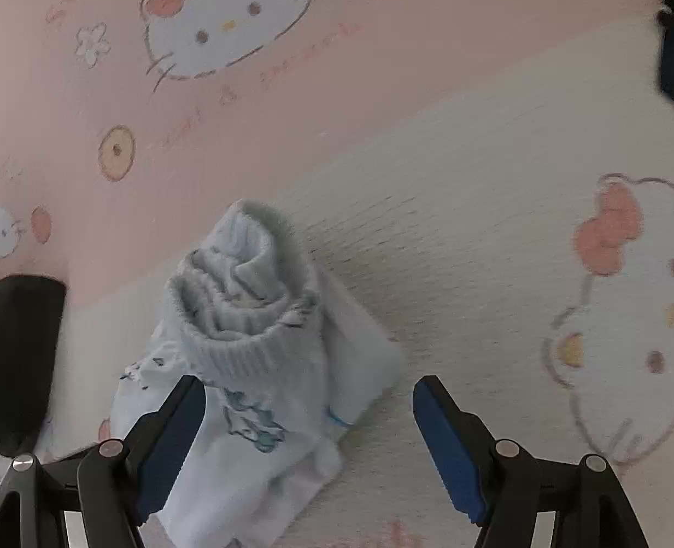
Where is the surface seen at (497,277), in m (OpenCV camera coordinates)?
(0.066, 0.001, 0.127)

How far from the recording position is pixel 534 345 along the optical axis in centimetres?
11.2

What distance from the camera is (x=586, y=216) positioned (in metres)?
0.115

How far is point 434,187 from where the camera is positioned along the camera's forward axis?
15.1 cm

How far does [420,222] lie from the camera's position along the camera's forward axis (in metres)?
0.149

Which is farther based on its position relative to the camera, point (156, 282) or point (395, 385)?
point (156, 282)

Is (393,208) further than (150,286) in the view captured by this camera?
No

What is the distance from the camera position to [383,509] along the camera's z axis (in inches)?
4.45

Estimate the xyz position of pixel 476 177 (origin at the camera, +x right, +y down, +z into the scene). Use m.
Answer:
(0.065, -0.045, 0.143)

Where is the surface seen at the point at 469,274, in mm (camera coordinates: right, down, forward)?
(55, 0, 132)

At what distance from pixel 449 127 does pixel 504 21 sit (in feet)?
0.378

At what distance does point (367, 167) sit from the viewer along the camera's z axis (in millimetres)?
171

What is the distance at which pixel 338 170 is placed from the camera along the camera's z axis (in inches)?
7.02

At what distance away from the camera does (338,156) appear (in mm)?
181

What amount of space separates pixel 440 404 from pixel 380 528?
0.070 meters

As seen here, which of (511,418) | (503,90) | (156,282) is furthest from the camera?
(156,282)

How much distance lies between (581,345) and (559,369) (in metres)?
0.013

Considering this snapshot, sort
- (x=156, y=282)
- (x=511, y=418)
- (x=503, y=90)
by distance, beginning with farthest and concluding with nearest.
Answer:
(x=156, y=282)
(x=503, y=90)
(x=511, y=418)

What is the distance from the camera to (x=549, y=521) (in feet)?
0.280

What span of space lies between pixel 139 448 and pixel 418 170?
0.522 feet

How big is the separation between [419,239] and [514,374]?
71 mm

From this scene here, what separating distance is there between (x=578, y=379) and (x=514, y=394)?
27mm

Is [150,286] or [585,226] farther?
[150,286]
